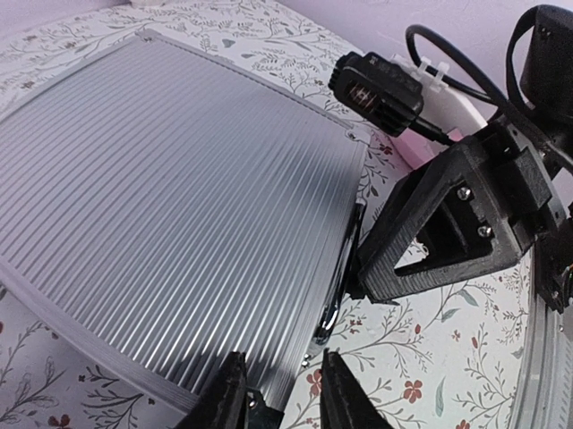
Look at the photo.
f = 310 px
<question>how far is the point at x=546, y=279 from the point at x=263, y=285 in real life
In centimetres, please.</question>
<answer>Approximately 40.8cm.</answer>
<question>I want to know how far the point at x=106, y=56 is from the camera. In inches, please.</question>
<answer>Estimated at 6.6in.</answer>
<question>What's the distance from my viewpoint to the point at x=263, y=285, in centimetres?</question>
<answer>The camera is 12.0cm from the point at x=263, y=285.</answer>
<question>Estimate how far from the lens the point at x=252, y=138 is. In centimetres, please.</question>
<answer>17.0cm or so.</answer>
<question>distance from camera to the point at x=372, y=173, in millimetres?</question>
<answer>Close to 292mm.</answer>
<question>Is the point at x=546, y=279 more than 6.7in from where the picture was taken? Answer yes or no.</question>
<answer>Yes</answer>
